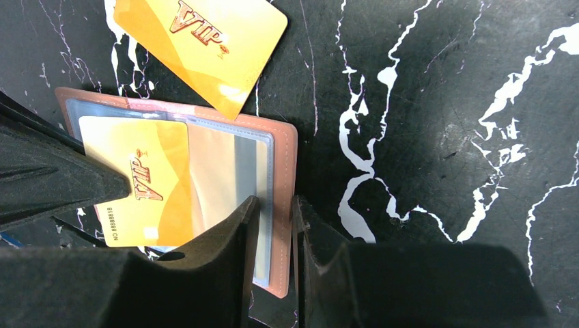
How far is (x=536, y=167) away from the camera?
0.348 feet

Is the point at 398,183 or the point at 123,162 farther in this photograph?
the point at 123,162

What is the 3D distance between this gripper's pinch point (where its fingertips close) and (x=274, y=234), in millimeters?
19

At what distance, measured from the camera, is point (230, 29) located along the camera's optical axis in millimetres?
129

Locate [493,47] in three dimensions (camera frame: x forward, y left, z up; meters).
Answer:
(0.098, -0.068, 0.040)

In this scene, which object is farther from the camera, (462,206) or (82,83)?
(82,83)

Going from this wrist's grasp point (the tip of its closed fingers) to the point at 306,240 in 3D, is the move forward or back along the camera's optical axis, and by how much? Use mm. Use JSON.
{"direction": "back", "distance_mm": 63}

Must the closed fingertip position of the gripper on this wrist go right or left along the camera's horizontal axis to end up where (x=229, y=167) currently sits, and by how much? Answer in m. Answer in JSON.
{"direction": "left", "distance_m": 0.023}

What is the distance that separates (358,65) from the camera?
11.6cm

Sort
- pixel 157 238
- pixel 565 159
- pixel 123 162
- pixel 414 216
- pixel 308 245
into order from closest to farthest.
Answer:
pixel 308 245
pixel 565 159
pixel 414 216
pixel 123 162
pixel 157 238

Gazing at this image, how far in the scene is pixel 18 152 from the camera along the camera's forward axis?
13.6 cm

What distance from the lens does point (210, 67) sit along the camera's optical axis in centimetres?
13.9

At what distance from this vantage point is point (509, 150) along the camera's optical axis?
108 mm

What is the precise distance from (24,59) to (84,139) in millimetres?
96

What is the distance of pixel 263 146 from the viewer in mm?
140

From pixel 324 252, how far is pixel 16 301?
59 mm

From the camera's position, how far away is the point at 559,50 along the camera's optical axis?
3.62 inches

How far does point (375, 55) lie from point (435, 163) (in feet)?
0.162

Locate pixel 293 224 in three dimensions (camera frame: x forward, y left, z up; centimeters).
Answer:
(14.6, -0.2, -2.8)

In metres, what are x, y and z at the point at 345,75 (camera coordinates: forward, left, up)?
(0.120, -0.022, 0.037)

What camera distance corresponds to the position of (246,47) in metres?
0.129

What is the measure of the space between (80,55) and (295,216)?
0.158m

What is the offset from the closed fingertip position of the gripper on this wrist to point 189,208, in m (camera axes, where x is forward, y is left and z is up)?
(0.027, 0.052, -0.007)

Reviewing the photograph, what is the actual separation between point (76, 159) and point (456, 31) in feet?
0.584

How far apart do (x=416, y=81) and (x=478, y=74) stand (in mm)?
20

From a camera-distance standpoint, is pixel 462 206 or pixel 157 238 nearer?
pixel 462 206

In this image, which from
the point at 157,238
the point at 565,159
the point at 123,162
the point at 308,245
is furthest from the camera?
the point at 157,238
